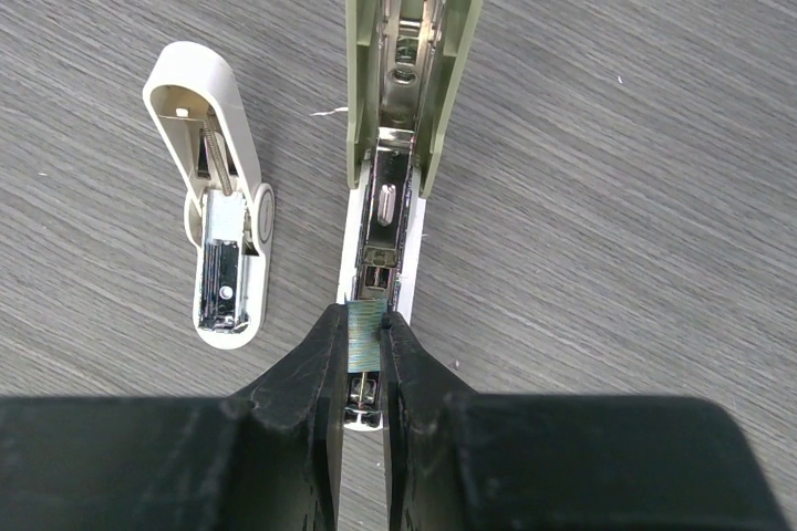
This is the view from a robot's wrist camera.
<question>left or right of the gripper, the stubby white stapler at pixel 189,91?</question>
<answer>left</answer>
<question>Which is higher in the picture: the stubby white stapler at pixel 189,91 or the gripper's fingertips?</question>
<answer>the stubby white stapler at pixel 189,91</answer>
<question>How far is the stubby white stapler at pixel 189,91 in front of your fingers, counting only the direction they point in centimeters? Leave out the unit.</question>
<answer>3.8</answer>
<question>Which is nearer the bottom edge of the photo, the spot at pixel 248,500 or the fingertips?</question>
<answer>the spot at pixel 248,500</answer>
